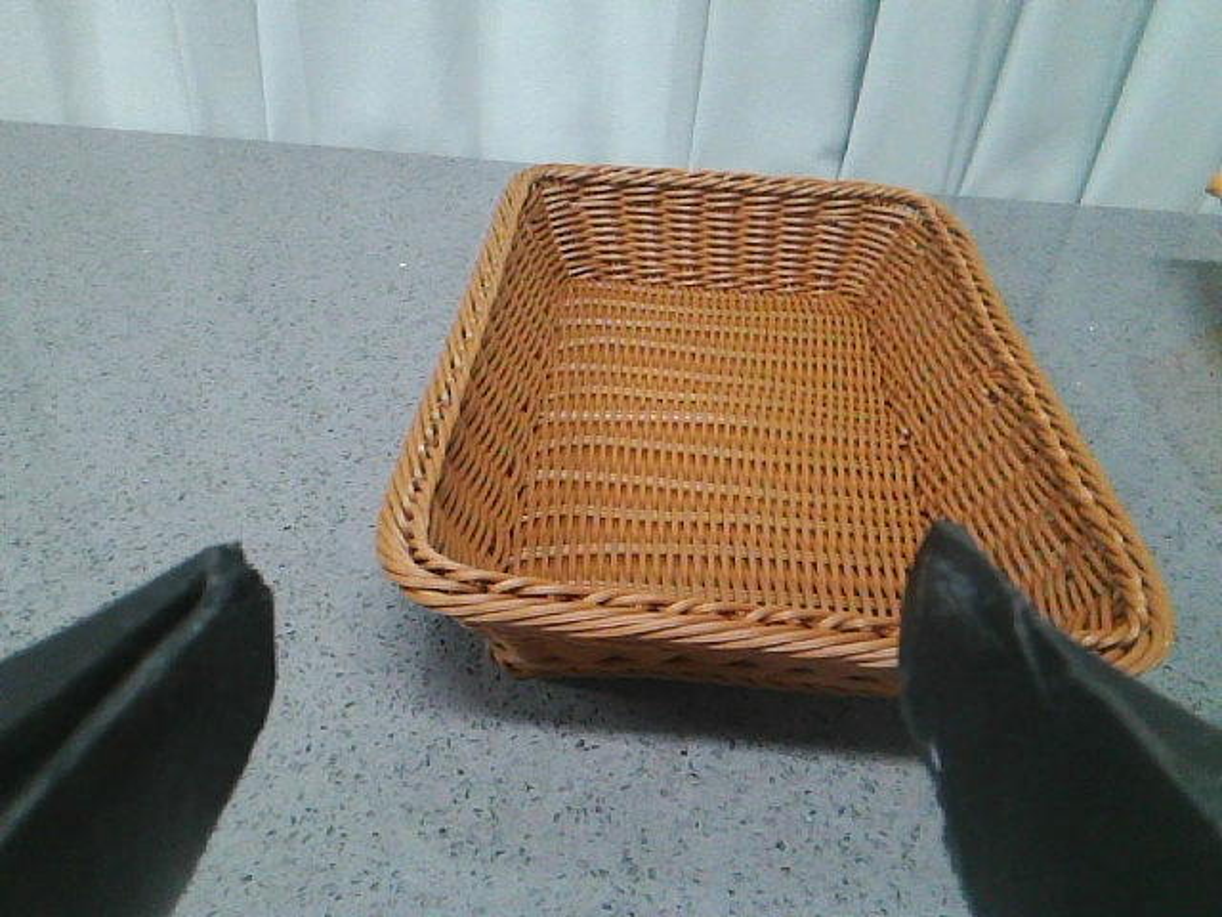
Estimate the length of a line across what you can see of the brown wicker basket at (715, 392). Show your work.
Real size ≈ 24.2 cm
Edges: (418, 411), (1087, 450)
Size in pixels = sqrt((1087 - 418)^2 + (450 - 411)^2) = 670 px
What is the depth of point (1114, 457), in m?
0.454
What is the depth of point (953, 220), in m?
0.499
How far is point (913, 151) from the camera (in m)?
0.701
